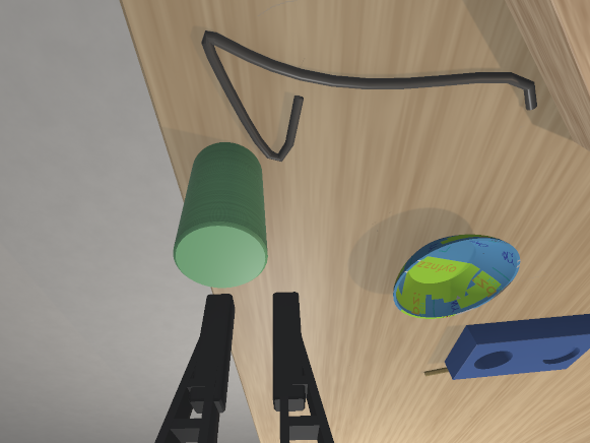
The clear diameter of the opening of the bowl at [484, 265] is 0.103 m.
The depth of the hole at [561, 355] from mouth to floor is 0.006 m.
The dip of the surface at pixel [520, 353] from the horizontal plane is 0 degrees.
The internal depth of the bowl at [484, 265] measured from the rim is 0.026 m.
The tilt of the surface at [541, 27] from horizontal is 90 degrees.
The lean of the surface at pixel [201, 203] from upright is 0 degrees.
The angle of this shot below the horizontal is 50 degrees.
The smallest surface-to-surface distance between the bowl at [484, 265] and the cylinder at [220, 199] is 0.137 m.
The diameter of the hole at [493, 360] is 0.046 m.
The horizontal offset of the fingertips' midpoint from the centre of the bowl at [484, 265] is 0.222 m.
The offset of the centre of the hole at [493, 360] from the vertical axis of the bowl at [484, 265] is 0.199 m.
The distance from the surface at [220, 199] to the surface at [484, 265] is 0.266 m.
